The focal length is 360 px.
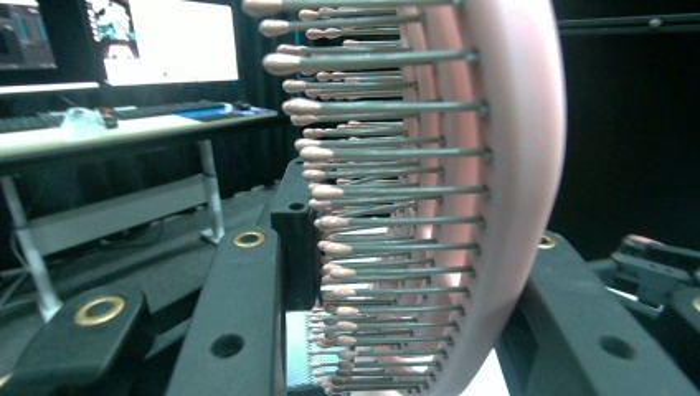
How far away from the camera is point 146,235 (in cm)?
203.6

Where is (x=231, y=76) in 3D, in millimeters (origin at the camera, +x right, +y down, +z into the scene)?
(-577, -596, 1749)

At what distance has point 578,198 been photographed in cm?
103.0

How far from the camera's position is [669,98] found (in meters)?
0.868

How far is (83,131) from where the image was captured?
1055 millimetres

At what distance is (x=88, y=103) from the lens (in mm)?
1377

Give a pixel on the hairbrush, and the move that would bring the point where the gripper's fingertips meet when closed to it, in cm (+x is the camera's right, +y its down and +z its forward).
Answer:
(497,188), offset (1.9, 0.3, -5.1)

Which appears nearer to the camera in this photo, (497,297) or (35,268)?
(497,297)

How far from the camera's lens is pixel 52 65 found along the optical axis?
1260 millimetres

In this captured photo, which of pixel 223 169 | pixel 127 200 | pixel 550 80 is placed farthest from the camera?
pixel 223 169

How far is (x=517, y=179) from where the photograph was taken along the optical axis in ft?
0.178

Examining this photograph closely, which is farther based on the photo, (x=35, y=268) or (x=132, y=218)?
(x=132, y=218)

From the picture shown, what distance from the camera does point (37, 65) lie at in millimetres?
1236

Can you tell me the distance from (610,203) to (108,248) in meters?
2.221

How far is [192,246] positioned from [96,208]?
531 mm

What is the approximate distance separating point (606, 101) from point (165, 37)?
160.5cm

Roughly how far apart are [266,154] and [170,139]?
4.674 feet

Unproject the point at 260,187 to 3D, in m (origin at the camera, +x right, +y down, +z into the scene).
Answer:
(-0.648, -0.080, 2.586)
